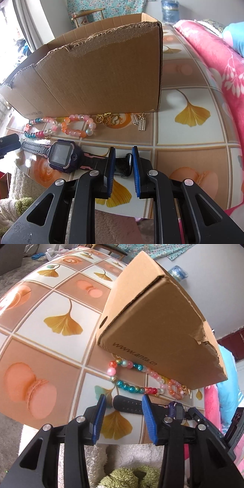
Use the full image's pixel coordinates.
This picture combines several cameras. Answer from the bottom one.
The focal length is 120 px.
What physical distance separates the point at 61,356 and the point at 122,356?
0.279 feet

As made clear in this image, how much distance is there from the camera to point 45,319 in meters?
0.115

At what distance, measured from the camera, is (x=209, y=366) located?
0.557 feet

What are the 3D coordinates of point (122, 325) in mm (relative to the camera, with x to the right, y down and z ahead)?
(1, -41, 114)

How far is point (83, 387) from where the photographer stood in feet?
0.396

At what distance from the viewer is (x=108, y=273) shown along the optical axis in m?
0.247

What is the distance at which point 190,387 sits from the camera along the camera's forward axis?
0.885 feet

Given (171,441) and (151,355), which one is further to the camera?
(151,355)

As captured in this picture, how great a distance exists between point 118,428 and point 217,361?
0.192m

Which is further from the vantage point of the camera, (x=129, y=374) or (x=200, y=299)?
(x=200, y=299)

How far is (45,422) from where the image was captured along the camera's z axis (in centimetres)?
8.4

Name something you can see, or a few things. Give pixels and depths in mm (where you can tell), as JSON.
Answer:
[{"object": "open cardboard box", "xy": [156, 323], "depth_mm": 107}, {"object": "multicoloured bead bracelet", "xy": [132, 381]}, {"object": "table", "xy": [34, 349], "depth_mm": 99}]

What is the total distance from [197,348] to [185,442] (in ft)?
0.395

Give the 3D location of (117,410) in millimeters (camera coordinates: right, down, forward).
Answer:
(-5, 55, 134)

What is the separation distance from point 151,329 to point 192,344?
6.1cm

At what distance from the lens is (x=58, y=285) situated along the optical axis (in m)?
0.140

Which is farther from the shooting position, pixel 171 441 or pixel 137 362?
pixel 137 362

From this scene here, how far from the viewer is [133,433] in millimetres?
135
